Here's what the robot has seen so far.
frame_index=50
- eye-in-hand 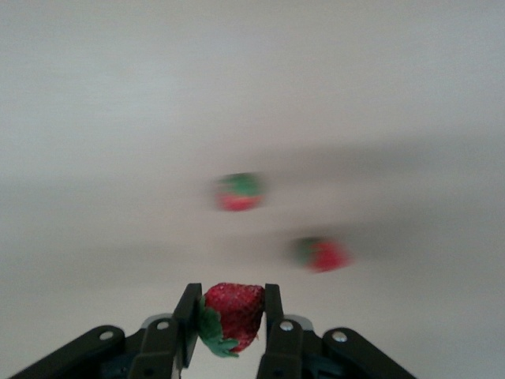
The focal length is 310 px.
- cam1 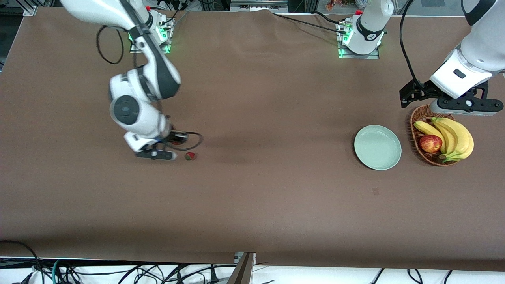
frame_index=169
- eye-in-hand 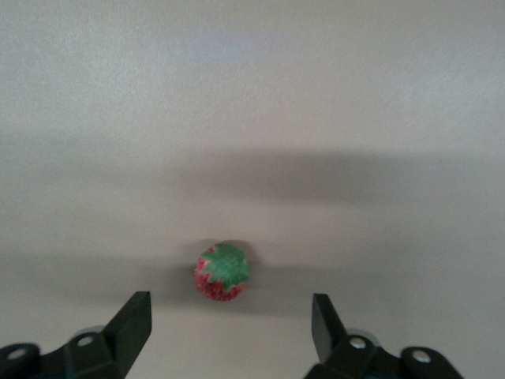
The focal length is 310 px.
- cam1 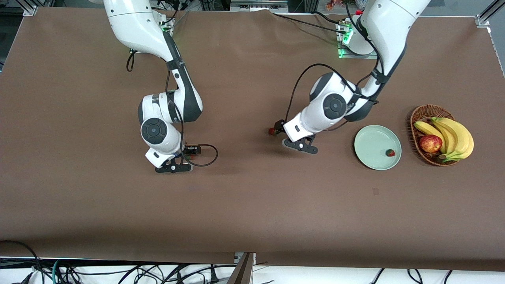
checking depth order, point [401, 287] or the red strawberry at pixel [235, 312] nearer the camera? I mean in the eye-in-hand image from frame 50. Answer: The red strawberry at pixel [235, 312].
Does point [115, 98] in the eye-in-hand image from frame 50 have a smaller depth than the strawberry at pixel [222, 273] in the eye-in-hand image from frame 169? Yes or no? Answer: No.
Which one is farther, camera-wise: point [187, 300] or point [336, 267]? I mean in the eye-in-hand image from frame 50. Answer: Point [336, 267].
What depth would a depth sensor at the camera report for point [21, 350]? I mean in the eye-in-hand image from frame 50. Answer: Approx. 13 inches.
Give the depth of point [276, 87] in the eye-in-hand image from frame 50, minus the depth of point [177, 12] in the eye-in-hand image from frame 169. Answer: 4 inches.
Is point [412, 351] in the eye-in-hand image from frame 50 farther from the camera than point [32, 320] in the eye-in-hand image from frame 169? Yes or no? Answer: Yes.
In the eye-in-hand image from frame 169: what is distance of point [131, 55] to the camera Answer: Approx. 7 inches.
